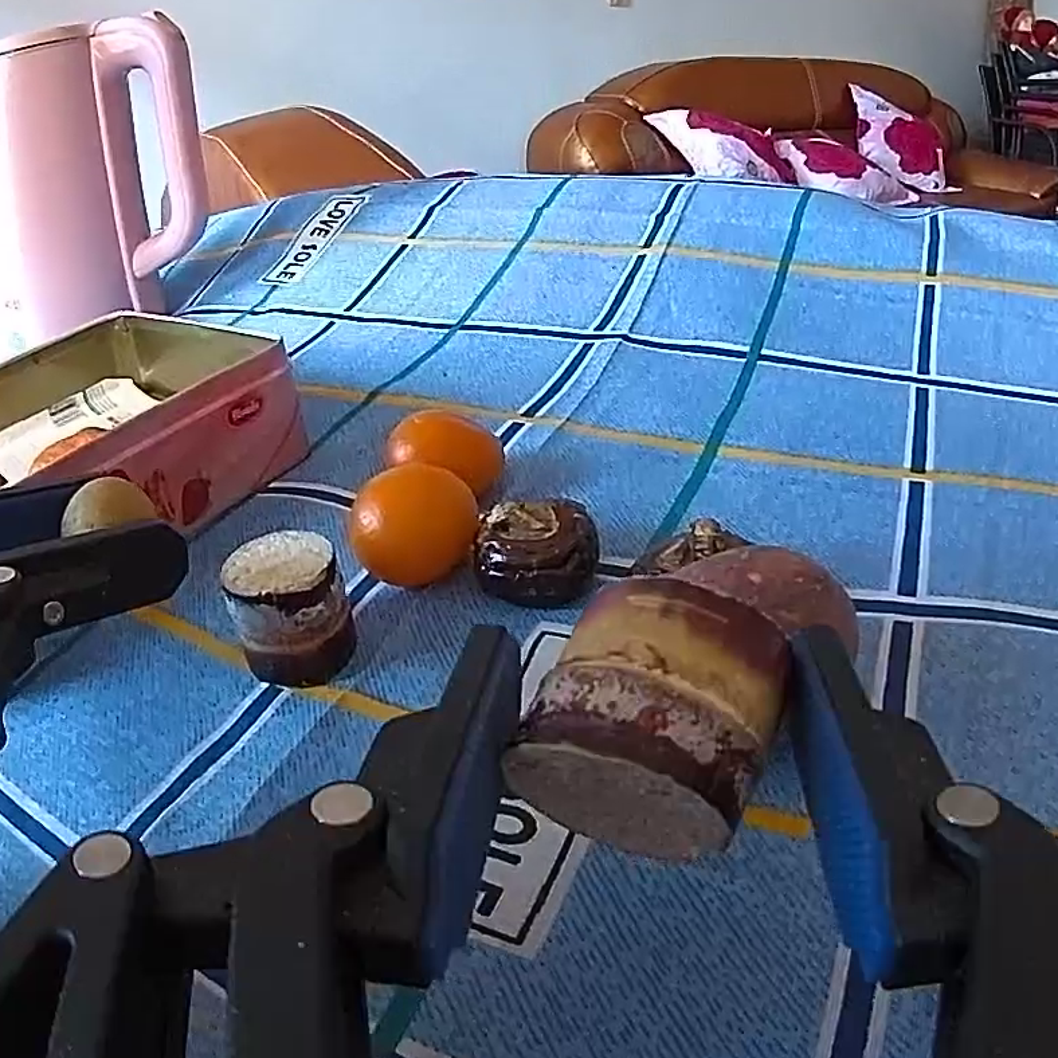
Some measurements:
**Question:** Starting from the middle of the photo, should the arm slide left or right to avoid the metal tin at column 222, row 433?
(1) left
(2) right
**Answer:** (2)

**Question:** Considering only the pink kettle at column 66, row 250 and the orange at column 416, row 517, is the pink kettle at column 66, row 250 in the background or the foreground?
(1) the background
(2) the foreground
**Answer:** (1)

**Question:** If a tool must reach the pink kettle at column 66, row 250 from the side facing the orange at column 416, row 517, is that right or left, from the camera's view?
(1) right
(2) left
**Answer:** (1)

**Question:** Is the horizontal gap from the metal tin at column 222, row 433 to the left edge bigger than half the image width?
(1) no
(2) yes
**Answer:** (1)

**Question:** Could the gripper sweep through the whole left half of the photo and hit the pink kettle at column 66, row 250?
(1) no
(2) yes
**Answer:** (2)

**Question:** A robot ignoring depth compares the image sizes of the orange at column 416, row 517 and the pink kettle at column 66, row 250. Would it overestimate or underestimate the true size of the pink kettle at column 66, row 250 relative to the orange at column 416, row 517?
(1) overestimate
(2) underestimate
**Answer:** (2)

